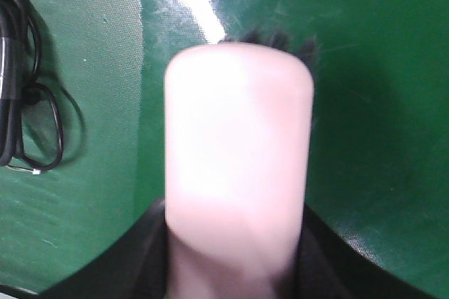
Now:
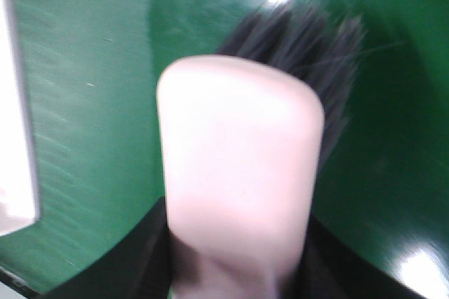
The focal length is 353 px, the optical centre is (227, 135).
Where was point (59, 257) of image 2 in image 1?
[35, 239]
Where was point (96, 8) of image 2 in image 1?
out of view
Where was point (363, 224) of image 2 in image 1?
hidden
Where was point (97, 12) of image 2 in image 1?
[88, 0]
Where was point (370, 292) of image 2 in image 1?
on the gripper
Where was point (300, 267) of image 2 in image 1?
on the gripper
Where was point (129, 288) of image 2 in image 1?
on the gripper
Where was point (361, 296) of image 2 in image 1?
on the gripper
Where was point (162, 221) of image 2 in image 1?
on the gripper
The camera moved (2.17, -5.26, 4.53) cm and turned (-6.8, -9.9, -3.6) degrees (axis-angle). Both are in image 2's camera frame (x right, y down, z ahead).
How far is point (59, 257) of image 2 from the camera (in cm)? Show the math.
Match in image 1: (35, 239)
Lens distortion: small
With the camera's turn undone = (35, 239) rotated by (6.8, 9.9, 3.6) degrees = (107, 180)
Shift in y = 180 - 257 = -77 px
Pixels from centre = 180 - 135 = 45 px
Depth = (focal length × move down - pixels from centre × move ahead) / shift = (353 × (-5.26) - 45 × 4.53) / (-77) = (-1856.78 - 203.85) / (-77) = -2060.63 / (-77) = 26.8 cm
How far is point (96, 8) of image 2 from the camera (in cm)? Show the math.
Match in image 1: out of view, so can't triangulate
Depth ≈ 16.9 cm
